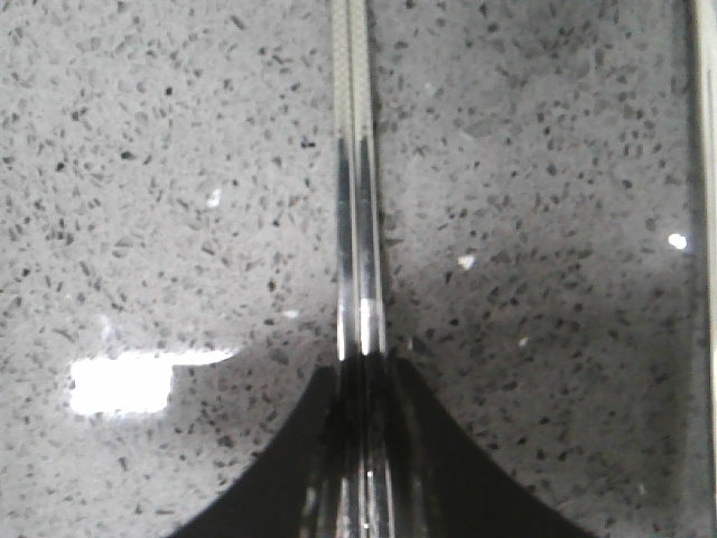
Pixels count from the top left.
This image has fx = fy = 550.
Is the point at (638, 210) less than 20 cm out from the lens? Yes
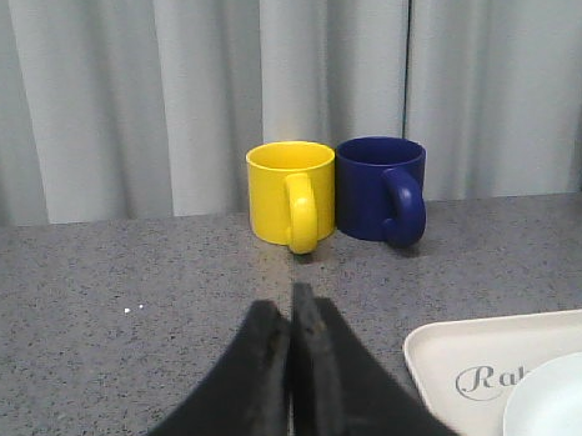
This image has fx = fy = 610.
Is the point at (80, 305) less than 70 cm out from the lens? Yes
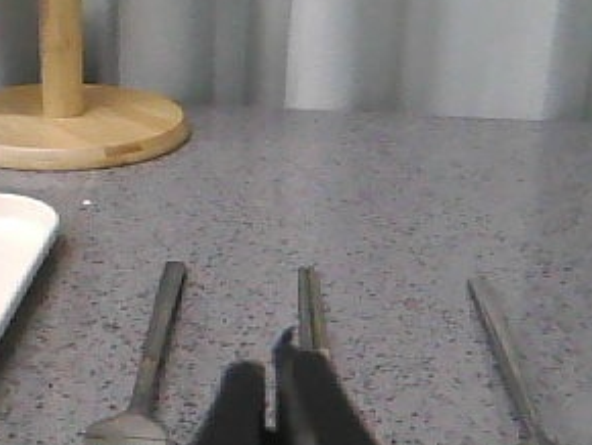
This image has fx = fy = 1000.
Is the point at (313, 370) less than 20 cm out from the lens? Yes
